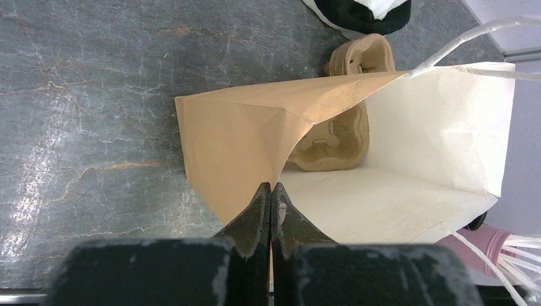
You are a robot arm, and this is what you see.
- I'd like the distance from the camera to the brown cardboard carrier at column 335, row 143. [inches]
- 15 inches
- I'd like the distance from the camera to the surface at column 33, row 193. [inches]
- 11 inches
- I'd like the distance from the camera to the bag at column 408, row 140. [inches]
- 12 inches
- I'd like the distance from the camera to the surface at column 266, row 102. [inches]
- 6 inches
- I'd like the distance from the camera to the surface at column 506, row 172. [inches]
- 29 inches
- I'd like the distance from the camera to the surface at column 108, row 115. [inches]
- 12 inches
